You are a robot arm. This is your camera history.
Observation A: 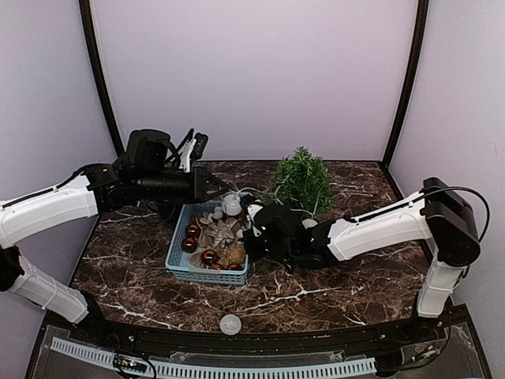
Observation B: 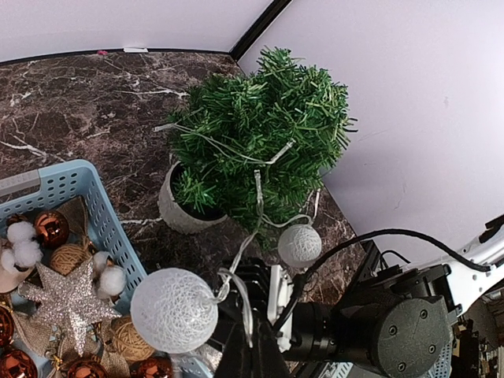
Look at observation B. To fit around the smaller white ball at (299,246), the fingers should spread 4.9 centimetres.
